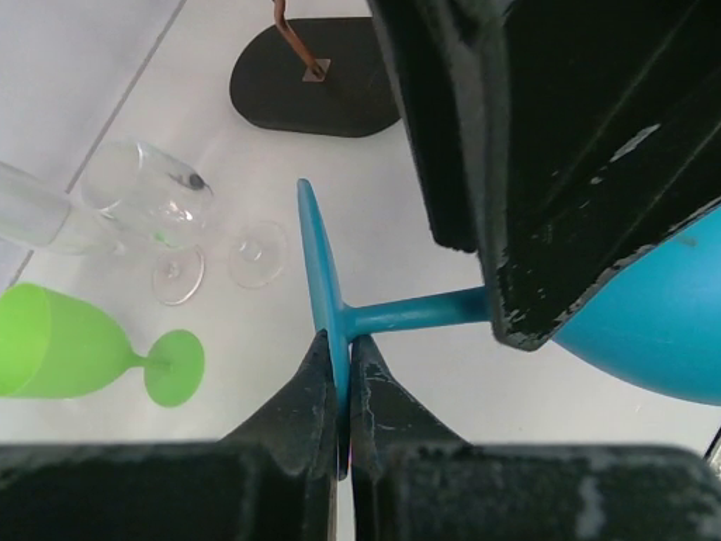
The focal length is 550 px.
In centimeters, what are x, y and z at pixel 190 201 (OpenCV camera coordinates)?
(-12.6, -5.1, 40.4)

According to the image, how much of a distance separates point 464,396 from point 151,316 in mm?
338

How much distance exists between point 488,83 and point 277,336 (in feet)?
1.418

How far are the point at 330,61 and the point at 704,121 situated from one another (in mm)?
489

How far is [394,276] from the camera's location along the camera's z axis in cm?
45.9

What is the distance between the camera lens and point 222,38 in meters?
0.643

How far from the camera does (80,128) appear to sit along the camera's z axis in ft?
2.289

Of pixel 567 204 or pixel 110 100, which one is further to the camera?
pixel 110 100

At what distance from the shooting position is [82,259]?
63.9cm

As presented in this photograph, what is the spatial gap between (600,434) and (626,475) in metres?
0.371

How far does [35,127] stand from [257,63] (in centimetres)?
29.7

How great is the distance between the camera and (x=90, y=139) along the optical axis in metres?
0.711

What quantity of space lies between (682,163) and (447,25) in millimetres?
48

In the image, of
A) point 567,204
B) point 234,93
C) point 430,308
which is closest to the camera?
point 567,204

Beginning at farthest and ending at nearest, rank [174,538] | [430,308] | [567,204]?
[430,308] → [567,204] → [174,538]

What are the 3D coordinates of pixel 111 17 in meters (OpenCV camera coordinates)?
(-0.307, -0.312, 0.669)

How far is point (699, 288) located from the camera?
0.411 feet

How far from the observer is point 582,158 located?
0.091 m

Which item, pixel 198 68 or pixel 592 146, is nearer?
pixel 592 146

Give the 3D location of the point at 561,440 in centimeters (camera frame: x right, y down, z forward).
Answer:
(13.7, 11.6, 37.0)

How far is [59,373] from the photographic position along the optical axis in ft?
1.257

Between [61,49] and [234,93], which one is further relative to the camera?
[61,49]

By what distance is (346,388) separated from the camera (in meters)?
0.104
